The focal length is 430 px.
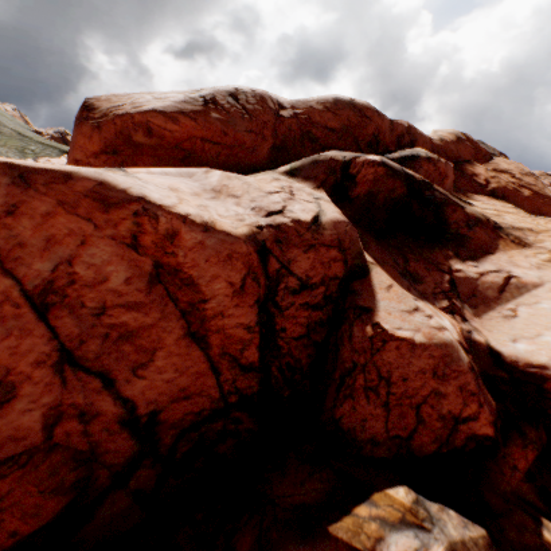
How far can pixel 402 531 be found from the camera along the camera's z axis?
36.2ft

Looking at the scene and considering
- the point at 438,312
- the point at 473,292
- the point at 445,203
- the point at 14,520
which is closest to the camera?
the point at 14,520

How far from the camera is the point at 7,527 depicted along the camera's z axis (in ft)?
37.7

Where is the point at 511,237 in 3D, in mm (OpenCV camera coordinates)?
(12032, -2047, 21402)

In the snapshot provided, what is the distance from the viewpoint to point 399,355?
14.1 metres

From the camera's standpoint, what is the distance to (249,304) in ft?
49.4

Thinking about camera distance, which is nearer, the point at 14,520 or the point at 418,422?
the point at 14,520

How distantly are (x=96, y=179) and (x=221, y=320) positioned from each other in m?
6.07

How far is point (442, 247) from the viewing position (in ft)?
64.3

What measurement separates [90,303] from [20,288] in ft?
6.14

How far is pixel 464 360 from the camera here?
1404cm

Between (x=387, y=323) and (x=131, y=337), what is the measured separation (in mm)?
8361

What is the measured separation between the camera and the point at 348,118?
25.5m

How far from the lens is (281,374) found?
1578 centimetres

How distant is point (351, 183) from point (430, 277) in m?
6.03

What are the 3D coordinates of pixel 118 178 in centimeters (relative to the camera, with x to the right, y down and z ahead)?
(-510, -326, 1395)

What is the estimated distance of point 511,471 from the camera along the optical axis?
44.5 ft

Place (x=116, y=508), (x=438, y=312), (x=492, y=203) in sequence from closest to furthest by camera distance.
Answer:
(x=116, y=508), (x=438, y=312), (x=492, y=203)

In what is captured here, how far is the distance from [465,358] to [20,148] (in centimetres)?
7161

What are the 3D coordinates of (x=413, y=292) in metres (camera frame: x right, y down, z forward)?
(5.32, 0.55, 16.55)

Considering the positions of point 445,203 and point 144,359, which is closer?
point 144,359

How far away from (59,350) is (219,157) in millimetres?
14285

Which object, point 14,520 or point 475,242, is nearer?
point 14,520
